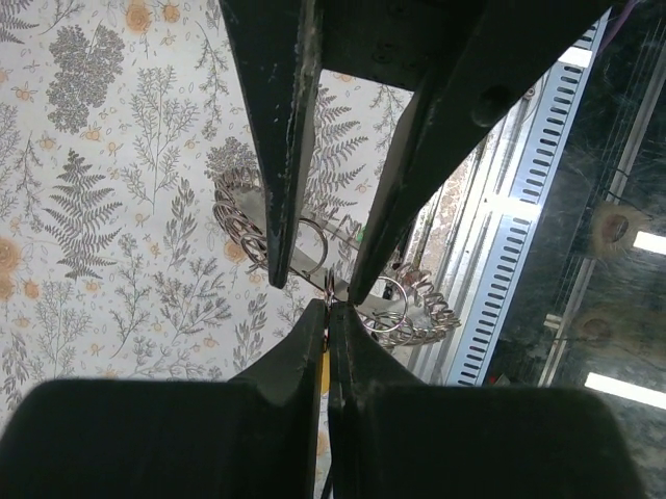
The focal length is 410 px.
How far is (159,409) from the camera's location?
3.2cm

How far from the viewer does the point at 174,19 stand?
0.447 meters

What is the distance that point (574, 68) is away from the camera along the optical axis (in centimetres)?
42.2

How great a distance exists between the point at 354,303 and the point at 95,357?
0.492 meters

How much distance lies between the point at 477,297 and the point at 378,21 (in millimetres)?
401

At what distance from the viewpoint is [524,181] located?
43.9 centimetres

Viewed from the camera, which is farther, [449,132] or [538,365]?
[538,365]

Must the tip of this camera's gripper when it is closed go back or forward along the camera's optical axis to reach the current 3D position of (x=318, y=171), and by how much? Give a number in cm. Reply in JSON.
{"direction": "forward", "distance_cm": 30.6}

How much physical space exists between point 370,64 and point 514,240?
38.0 centimetres

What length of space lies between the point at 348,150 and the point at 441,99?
1.221ft

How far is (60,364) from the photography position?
1.667 feet

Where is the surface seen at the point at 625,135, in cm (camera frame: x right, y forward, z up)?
(30.9, 42.5, 12.7)

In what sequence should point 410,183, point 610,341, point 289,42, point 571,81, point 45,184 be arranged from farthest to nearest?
point 45,184, point 610,341, point 571,81, point 410,183, point 289,42

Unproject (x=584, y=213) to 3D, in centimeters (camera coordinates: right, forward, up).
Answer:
(27.1, 43.8, 4.5)

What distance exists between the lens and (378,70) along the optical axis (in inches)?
4.72

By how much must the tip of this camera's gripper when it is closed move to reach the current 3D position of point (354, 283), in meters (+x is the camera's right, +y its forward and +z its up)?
(0.010, -0.016, 0.009)

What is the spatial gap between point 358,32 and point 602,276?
45.0 cm

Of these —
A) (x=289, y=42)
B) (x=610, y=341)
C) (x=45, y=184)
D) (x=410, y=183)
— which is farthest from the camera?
(x=45, y=184)

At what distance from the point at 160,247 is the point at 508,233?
1.315 feet

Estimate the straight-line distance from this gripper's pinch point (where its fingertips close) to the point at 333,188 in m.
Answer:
0.321

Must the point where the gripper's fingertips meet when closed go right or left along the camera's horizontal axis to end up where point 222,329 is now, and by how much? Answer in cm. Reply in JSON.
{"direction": "left", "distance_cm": 13.3}

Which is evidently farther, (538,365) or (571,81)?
(538,365)

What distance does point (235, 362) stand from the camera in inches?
19.29

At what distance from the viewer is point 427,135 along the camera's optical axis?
94 millimetres

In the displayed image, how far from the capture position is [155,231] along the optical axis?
478mm

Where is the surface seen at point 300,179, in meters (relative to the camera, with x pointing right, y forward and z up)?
(-0.010, 0.114, 0.021)

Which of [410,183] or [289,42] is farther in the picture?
[410,183]
